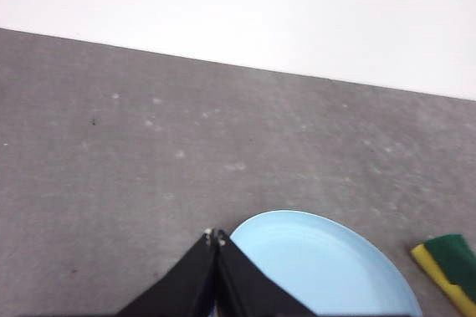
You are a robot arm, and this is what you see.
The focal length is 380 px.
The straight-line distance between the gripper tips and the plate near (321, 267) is 318 mm.
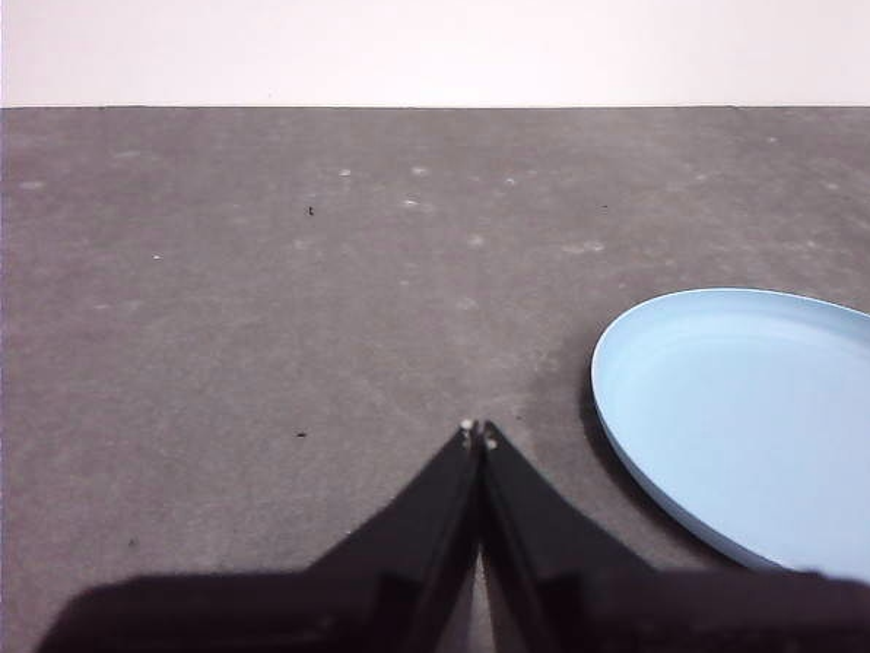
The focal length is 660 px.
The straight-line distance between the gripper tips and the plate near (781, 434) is 233 mm.
